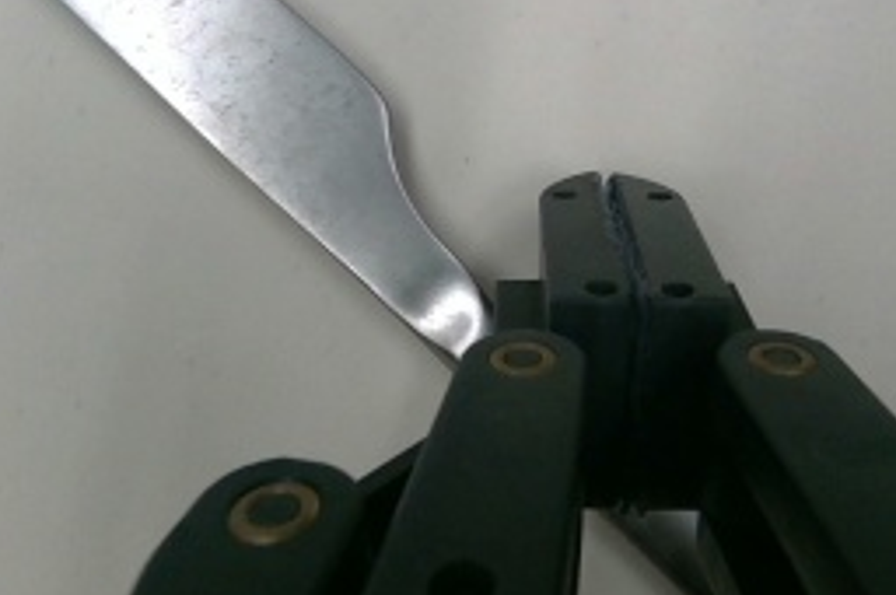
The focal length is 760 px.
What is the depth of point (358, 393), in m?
0.11
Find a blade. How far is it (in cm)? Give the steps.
Position in the image: (232, 61)
Endpoints: (179, 110), (280, 3)
Span in pixels = √((280 − 179)² + (110 − 3)²) = 147 px
True span ≈ 2.0 cm
Distance = focal length × true span / span in pixels = 760 × 2.0 / 147 = 10.3 cm
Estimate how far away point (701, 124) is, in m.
0.11
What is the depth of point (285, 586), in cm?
5.1
